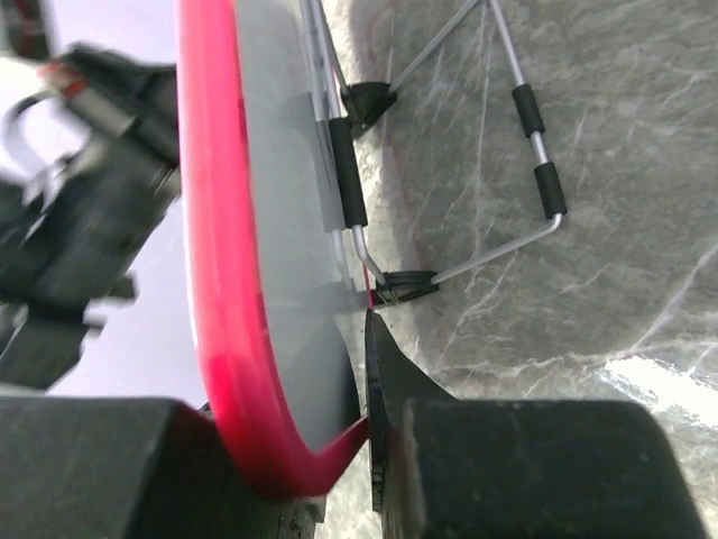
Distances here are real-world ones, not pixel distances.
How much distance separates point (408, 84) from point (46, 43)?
0.225 meters

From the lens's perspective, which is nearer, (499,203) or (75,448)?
(75,448)

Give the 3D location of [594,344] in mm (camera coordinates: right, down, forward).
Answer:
(105, 36, 203)

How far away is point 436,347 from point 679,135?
18.4cm

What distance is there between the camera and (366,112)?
34.2 centimetres

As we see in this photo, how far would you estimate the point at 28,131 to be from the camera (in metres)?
0.630

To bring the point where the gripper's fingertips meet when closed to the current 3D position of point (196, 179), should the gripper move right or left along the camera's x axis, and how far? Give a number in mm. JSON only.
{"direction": "left", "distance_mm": 20}

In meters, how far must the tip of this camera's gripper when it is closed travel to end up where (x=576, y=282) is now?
0.122

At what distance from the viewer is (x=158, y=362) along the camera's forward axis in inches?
32.89

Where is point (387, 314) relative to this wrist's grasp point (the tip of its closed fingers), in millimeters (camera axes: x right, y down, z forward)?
(21, 19, 200)

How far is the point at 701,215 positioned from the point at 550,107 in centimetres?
8.9

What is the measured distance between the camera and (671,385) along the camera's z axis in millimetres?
176

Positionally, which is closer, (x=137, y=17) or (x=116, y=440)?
(x=116, y=440)

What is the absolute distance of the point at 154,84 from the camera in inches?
9.33

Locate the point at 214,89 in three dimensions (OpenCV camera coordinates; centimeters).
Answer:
(-2.4, -2.8, 6.9)

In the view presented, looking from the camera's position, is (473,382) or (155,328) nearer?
(473,382)

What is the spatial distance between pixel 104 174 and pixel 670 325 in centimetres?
28.3

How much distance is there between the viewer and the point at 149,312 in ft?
2.607

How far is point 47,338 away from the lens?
27.8 cm

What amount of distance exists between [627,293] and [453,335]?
0.116m

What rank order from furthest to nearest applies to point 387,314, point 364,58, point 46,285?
point 364,58 → point 387,314 → point 46,285

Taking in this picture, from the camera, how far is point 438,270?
298mm

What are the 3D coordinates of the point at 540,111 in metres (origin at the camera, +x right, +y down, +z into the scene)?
(0.088, -0.080, 0.226)

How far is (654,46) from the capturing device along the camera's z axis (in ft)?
0.584

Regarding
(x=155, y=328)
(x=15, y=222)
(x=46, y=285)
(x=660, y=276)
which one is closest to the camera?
(x=660, y=276)

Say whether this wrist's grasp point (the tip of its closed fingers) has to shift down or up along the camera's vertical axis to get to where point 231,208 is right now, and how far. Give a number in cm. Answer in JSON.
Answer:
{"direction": "up", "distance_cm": 2.7}

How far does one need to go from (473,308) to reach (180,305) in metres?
0.689
